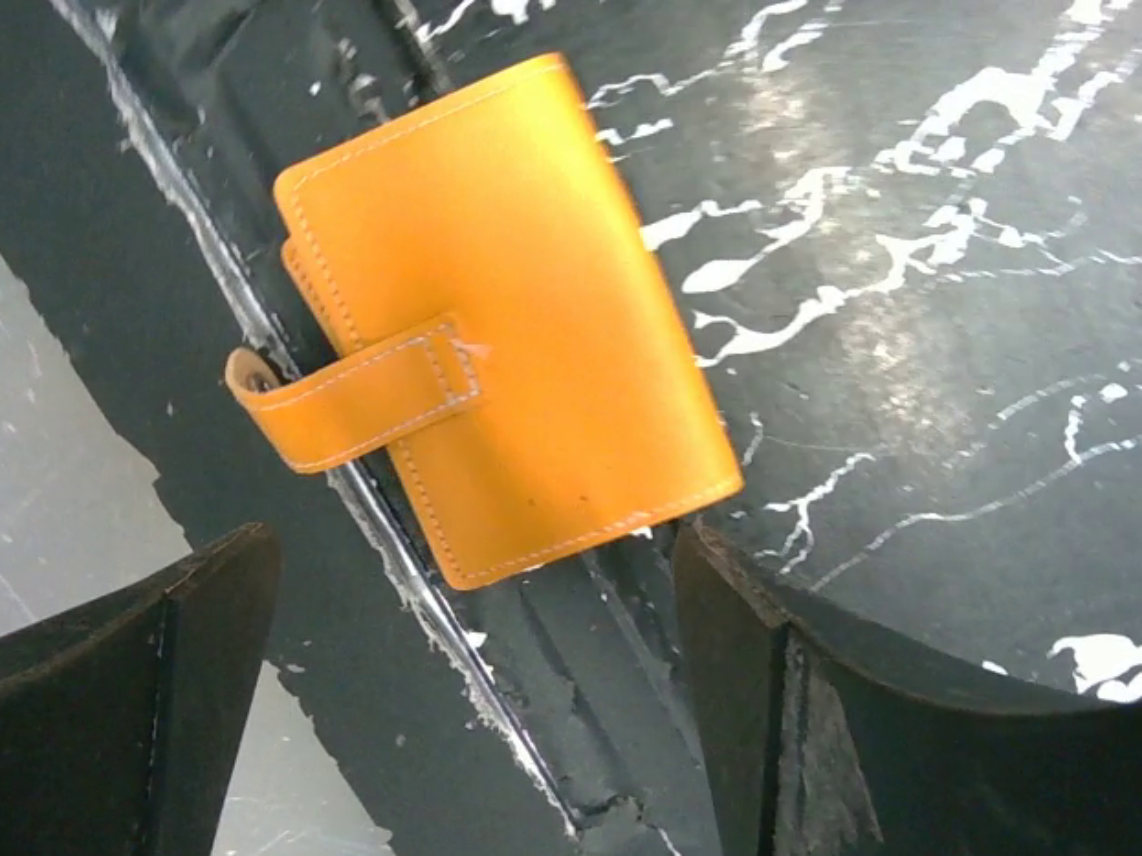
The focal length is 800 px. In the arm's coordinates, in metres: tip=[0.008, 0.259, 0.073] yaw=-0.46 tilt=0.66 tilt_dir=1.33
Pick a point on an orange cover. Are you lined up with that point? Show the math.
Orange cover: at (470, 264)
Where the gripper would land, going straight down: (502, 488)
Offset right in the image ~ -0.007 m
Offset up in the image ~ 0.050 m
Image right, in the arm's axes = (cos(yaw), sin(yaw)) = (cos(-0.46), sin(-0.46)) = (0.896, -0.444)
Image up, in the arm's axes = (-sin(yaw), cos(yaw)) = (0.444, 0.896)
Move = offset right * image right + offset up * image up = -0.007 * (0.896, -0.444) + 0.050 * (0.444, 0.896) = (0.016, 0.048) m
Goal = tip + move = (0.008, 0.259) + (0.016, 0.048) = (0.024, 0.307) m
Length of the move = sqrt(0.016**2 + 0.048**2) = 0.051 m
Lined up (within 0.02 m)? 0.051 >= 0.02, so no
